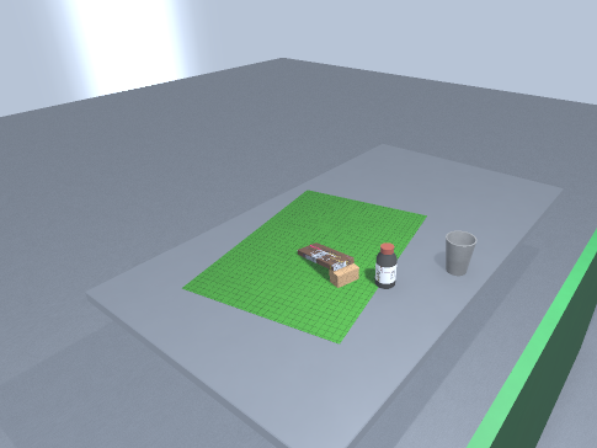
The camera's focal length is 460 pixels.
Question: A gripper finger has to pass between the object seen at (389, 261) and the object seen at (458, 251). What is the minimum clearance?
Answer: 12.6cm

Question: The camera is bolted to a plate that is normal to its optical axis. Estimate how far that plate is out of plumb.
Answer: 29 degrees

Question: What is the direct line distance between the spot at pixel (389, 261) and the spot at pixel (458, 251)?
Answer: 16.6cm

